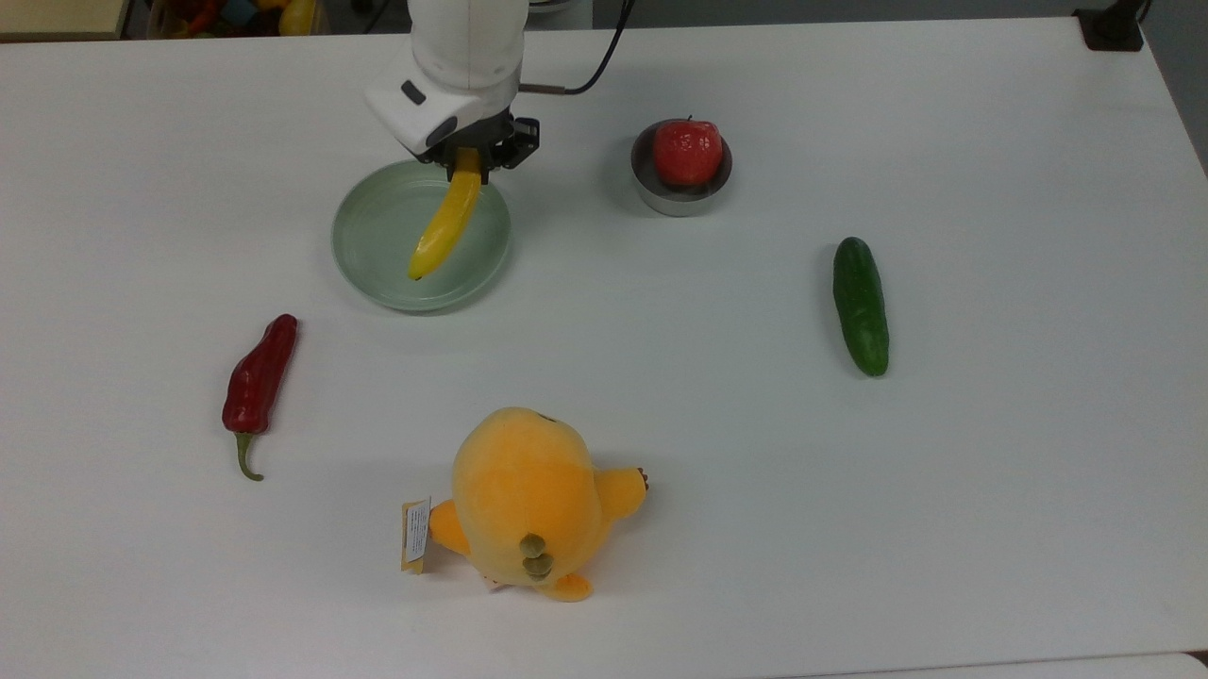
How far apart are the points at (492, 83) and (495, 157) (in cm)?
18.2
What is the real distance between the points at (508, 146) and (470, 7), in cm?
27.8
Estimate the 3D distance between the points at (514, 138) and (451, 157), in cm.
6.5
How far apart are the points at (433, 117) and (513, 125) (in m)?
0.141
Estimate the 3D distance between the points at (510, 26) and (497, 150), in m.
0.247
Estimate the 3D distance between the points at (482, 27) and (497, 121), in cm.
15.1
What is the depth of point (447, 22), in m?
0.577
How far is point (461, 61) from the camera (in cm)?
62.1
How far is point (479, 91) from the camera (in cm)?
65.6
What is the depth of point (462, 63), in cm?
62.6
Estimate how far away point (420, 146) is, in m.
0.665
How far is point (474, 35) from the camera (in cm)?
58.8
